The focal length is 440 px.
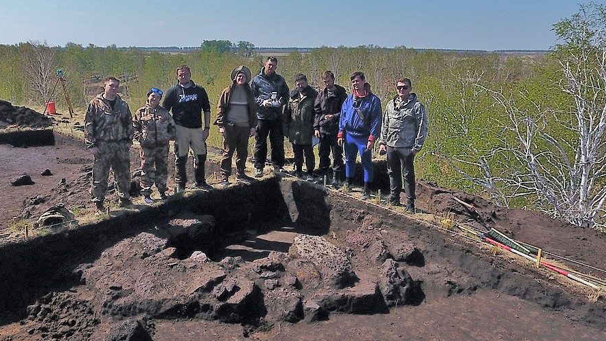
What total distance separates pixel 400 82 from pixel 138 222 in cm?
408

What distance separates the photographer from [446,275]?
5582 mm

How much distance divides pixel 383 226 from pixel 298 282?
6.77 feet

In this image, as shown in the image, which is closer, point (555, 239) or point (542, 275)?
point (542, 275)

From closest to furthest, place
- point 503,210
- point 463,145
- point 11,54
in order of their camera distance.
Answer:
point 503,210
point 463,145
point 11,54

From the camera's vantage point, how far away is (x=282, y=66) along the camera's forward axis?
204 feet

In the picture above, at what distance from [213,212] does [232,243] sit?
23.4 inches

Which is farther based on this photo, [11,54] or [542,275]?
[11,54]

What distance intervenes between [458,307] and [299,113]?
152 inches

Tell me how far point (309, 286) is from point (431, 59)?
2078 inches

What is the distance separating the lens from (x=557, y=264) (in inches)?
214

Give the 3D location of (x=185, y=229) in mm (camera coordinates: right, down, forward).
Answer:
(-1633, 809, 6002)

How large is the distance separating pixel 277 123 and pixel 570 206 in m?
8.91

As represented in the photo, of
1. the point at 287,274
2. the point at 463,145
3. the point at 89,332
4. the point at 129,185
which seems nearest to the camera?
the point at 89,332

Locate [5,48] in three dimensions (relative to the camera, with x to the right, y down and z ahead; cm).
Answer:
(-3116, -1275, 4251)

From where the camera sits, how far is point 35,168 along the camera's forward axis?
10.4m

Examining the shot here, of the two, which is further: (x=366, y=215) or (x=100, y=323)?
(x=366, y=215)

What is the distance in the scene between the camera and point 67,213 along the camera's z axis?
5.58 meters

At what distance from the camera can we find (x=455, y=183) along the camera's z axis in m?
16.7

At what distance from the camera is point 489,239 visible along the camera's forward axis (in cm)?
587

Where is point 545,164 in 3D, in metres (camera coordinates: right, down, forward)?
(8.62, -0.26, 16.82)

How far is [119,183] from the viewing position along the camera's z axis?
606cm

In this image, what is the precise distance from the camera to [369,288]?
16.3ft
